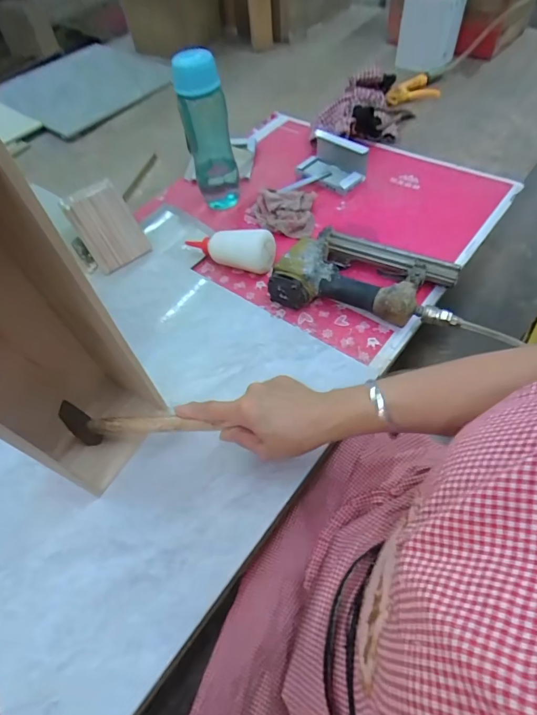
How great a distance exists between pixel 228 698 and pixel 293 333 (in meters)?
0.451

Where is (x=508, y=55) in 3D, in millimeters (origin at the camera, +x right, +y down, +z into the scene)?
(641, -805, 1046)

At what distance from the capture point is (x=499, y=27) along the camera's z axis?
0.950 metres

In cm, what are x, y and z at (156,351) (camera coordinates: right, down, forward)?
(-15.2, -0.8, 53.5)

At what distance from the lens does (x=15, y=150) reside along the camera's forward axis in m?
0.922

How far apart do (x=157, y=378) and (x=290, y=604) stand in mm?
339

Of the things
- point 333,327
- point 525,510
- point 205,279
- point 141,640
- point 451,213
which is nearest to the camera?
point 525,510

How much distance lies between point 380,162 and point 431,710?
0.839 metres

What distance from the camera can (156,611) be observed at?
0.366 meters

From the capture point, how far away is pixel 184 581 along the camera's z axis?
37.9cm

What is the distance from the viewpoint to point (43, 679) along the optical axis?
344 mm

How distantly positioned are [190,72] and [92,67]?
95.7 centimetres

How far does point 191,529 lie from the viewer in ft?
1.337

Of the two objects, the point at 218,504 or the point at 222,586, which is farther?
the point at 218,504

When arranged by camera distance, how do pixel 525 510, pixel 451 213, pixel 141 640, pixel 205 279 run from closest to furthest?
pixel 525 510 < pixel 141 640 < pixel 205 279 < pixel 451 213

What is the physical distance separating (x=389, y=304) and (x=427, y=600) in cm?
39.1

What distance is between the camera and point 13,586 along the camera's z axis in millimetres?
385

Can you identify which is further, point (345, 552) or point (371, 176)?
point (371, 176)

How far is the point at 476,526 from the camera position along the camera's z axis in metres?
0.183

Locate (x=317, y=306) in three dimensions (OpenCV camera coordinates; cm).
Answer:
(7.1, -7.5, 57.7)

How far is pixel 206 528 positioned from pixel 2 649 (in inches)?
8.08

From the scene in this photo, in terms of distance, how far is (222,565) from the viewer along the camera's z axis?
38.5 cm
